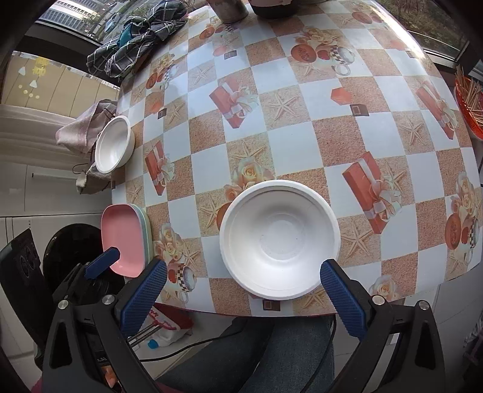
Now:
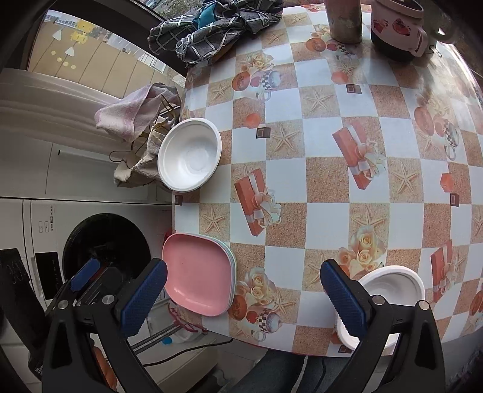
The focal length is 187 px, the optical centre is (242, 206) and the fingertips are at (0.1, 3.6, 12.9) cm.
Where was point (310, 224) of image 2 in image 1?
[195, 172]
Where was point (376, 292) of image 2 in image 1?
[275, 225]
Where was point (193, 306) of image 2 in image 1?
[125, 271]
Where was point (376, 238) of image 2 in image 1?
[259, 168]
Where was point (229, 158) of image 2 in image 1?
[142, 141]
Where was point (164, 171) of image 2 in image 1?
[99, 162]
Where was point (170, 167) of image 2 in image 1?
[104, 158]
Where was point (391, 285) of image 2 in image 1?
[294, 215]
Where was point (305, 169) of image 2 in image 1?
[188, 129]
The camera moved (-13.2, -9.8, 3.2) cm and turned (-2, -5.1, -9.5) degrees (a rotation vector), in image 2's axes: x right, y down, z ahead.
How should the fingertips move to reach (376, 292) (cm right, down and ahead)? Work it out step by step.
In image 1: (275, 225)
Lens distortion: too large to triangulate
Depth ≈ 19.3 cm
Right of the camera ≈ 18.9 cm
Down from the camera ≈ 12.2 cm
From the fingertips = (right, down, depth) − fingertips = (18.9, 12.2, 19.3) − (0.1, 3.6, 12.9) = (18.8, 8.6, 6.4) cm
Between the fingers? no
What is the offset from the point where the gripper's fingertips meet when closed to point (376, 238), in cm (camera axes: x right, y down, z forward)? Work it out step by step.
In image 1: (259, 168)
Lens distortion: too large to triangulate
Depth ≈ 20.7 cm
Right of the camera ≈ 18.5 cm
Down from the camera ≈ 4.5 cm
From the fingertips = (right, down, depth) − fingertips = (18.5, 4.5, 20.7) − (0.1, 3.6, 12.9) = (18.4, 0.9, 7.8) cm
Between the fingers? no
